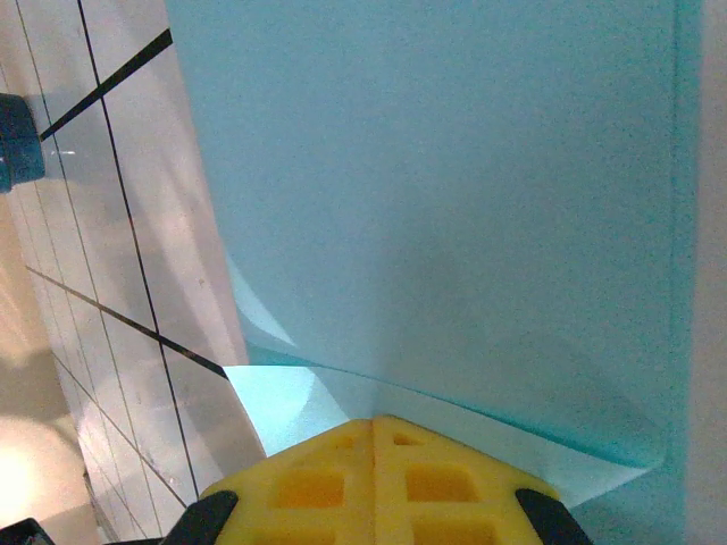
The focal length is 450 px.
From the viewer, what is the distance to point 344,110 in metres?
0.079

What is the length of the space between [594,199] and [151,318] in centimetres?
18.6

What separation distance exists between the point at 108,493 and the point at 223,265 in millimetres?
460

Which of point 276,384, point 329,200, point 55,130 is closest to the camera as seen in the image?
point 329,200

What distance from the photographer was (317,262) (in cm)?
9.5

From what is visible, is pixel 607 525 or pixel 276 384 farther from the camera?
pixel 276 384

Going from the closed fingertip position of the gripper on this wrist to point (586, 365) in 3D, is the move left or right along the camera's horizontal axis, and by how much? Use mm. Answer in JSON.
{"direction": "right", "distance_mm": 27}

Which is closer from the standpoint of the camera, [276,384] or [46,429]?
[276,384]

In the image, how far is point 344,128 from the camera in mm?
80

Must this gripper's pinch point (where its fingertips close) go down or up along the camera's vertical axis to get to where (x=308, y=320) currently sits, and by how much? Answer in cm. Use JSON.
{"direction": "up", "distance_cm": 2.4}

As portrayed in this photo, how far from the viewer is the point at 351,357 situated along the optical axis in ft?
0.309

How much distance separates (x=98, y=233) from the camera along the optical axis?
0.223 metres

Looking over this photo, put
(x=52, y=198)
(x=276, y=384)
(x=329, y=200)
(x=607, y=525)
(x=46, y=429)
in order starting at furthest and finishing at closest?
(x=46, y=429), (x=52, y=198), (x=276, y=384), (x=329, y=200), (x=607, y=525)

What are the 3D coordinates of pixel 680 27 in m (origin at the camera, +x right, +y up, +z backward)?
(0.031, 0.024, -0.043)

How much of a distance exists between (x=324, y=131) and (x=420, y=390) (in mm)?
51

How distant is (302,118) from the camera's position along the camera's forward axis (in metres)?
0.087

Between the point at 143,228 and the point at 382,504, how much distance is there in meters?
0.150

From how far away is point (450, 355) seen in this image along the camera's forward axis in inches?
2.95

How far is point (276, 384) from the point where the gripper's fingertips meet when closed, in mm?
36

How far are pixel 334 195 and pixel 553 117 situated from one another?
43 mm

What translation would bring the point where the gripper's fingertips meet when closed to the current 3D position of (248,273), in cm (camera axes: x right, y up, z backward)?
(-3.2, 3.6, -2.4)

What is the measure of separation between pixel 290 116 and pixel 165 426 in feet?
0.620

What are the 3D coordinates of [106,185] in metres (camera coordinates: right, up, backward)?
(-0.111, 0.040, -0.193)

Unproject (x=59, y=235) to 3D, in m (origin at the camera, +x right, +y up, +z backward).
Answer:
(-0.203, 0.028, -0.298)

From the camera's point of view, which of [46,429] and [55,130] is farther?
[46,429]

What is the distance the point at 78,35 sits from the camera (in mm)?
170

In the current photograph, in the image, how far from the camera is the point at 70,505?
59.8cm
